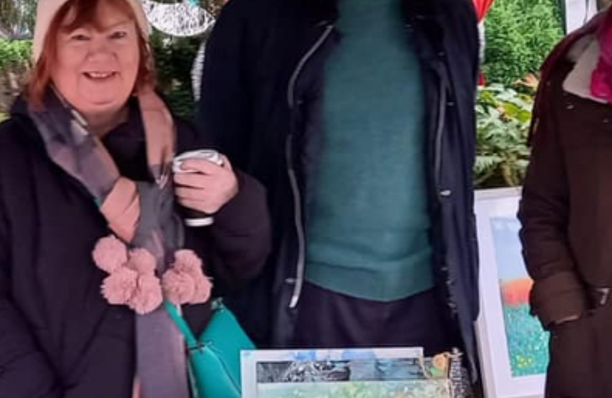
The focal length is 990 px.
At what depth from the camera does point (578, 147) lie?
2.01 meters

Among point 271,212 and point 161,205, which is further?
point 271,212

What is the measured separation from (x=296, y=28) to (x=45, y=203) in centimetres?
60

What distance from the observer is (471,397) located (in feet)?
12.9

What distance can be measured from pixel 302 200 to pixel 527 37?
355cm

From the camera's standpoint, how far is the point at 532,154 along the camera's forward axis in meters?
2.14

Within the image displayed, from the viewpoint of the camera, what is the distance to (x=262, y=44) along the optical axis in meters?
1.87

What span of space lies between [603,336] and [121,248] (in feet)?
3.42

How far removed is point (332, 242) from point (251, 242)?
28 centimetres

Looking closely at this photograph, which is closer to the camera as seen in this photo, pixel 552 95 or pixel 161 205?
pixel 161 205

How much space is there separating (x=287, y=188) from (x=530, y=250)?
1.89 feet

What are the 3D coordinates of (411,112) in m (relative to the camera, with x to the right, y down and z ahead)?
(0.20, -0.16, 1.85)

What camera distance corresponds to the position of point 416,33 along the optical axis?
1.85 meters

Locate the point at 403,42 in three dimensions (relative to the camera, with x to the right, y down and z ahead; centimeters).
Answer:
(19, -30, 186)

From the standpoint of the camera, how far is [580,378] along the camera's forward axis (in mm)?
2069

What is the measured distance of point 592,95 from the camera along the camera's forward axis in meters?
1.95

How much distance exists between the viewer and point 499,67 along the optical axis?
4.98 meters

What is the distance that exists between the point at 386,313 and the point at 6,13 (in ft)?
9.19

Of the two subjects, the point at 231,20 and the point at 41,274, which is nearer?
the point at 41,274

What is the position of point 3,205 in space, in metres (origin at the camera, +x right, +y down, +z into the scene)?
(-0.46, 0.01, 1.50)

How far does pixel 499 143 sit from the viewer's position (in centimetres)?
431
